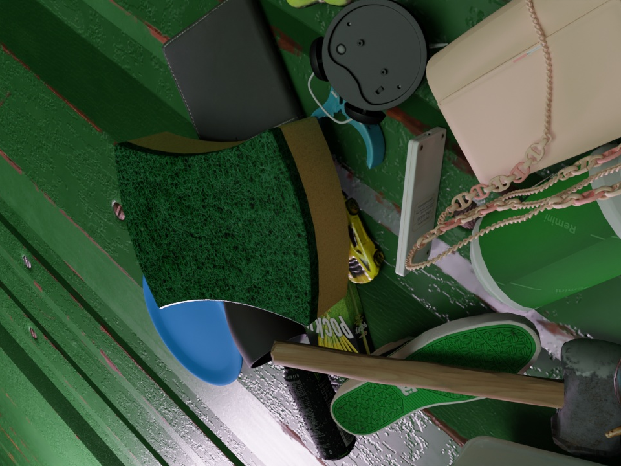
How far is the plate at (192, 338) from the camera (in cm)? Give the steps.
Opposite edges: (144, 278), (233, 381)
Actual size parallel to the image plane ≈ 20.8 cm
Size in the image = √((233 - 144)² + (381 - 278)²) = 136 px
Focal length ≈ 590 px
Depth = focal length × actual size / size in the image = 590 × 20.8 / 136 = 90.2 cm
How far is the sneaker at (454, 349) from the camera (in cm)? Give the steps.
Opposite edges: (331, 405), (539, 339)
Actual size parallel to the image plane ≈ 22.4 cm
Size in the image = √((539 - 331)² + (405 - 339)²) = 218 px
Depth = focal length × actual size / size in the image = 590 × 22.4 / 218 = 60.6 cm
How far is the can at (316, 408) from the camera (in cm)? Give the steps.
Opposite edges: (297, 369), (338, 460)
Actual size parallel to the image plane ≈ 12.9 cm
Size in the image = √((338 - 297)² + (460 - 369)²) = 100 px
Depth = focal length × actual size / size in the image = 590 × 12.9 / 100 = 76.1 cm
